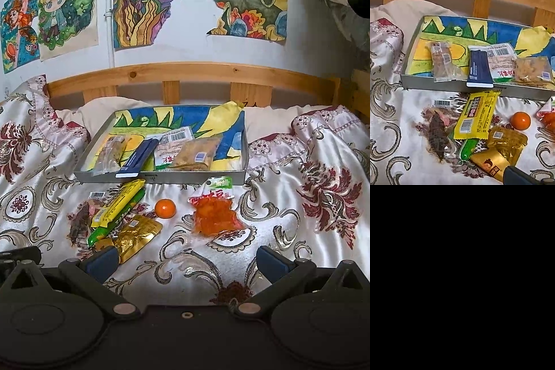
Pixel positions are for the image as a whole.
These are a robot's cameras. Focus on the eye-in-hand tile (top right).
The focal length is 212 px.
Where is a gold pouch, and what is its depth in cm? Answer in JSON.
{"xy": [507, 143], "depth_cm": 30.3}
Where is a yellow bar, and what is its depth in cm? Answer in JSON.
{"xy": [476, 116], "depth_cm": 31.4}
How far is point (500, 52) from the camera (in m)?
0.466
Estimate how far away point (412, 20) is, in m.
0.507
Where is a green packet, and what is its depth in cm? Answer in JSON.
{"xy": [467, 149], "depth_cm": 28.6}
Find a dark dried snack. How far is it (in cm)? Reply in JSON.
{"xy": [436, 131], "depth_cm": 31.4}
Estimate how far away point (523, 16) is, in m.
0.555
